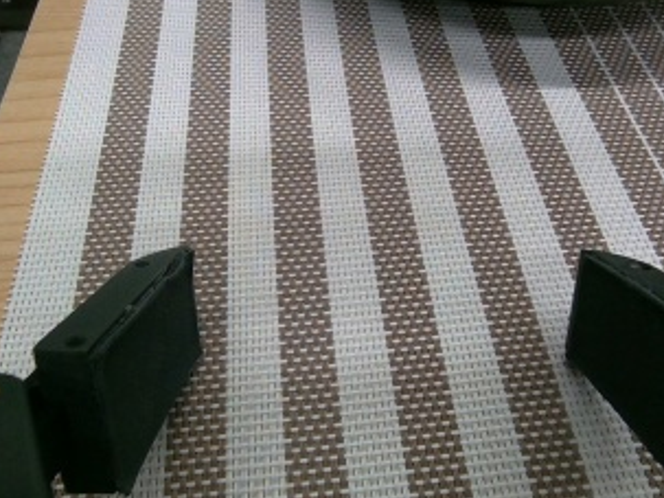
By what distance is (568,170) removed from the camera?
4.88 inches

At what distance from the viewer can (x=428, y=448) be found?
0.298ft

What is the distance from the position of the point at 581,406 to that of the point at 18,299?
12.3 cm

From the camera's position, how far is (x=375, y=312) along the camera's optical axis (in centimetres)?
10.5

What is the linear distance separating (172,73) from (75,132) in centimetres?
3.2

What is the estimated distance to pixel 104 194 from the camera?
121 millimetres

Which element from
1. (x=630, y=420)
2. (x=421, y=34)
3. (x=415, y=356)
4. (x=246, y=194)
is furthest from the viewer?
(x=421, y=34)

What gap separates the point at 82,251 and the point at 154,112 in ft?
0.148

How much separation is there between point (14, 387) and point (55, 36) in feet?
0.435

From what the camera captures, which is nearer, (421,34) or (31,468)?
(31,468)

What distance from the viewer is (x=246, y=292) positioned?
10.7 centimetres

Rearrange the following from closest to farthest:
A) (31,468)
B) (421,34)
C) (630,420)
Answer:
(31,468) → (630,420) → (421,34)

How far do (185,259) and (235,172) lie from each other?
0.045 metres

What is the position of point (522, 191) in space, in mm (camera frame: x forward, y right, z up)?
(120, 49, 15)

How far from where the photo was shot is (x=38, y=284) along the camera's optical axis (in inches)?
4.28

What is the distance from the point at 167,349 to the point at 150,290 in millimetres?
10

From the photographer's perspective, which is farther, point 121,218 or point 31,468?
point 121,218

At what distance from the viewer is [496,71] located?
14.2 cm

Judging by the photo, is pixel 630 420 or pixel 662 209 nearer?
pixel 630 420

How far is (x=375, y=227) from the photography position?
0.115 m

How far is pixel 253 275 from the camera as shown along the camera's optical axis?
0.358 ft

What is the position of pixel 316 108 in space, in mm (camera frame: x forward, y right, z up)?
(135, -4, 40)

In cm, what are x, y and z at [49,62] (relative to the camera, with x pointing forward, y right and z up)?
(14.5, -8.6, 5.7)
